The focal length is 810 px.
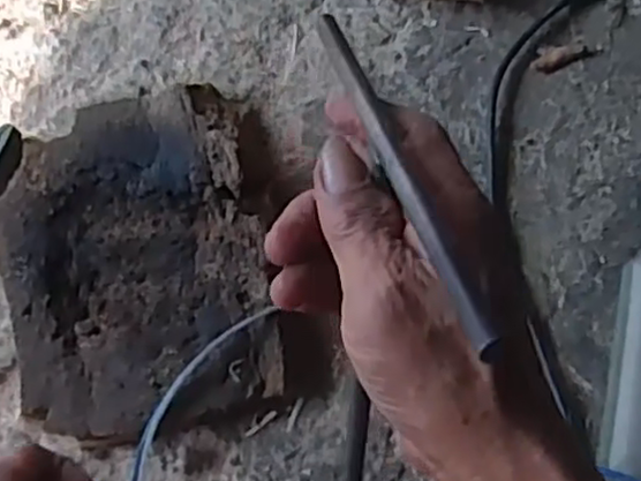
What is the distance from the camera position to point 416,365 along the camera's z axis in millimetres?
250

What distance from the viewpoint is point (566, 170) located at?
58.6cm

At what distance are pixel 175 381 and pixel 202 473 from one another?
0.206ft

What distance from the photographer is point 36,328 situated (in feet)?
1.70

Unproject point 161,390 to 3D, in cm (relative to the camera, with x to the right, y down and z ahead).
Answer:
(-9.6, 9.3, 51.1)

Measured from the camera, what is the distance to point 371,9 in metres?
0.65

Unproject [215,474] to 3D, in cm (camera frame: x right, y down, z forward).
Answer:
(-6.5, 14.9, 52.1)

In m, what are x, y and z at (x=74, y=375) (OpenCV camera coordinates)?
(-0.150, 0.084, 0.512)

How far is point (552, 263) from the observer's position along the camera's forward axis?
563 mm

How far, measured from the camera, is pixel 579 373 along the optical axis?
0.54m

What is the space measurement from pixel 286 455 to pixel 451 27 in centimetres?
34.8

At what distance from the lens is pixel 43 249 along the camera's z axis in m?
0.54

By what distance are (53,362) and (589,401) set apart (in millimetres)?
346

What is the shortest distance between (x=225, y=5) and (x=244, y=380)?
1.016ft

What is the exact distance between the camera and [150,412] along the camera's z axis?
0.51 m

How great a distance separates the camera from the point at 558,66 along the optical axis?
617 millimetres
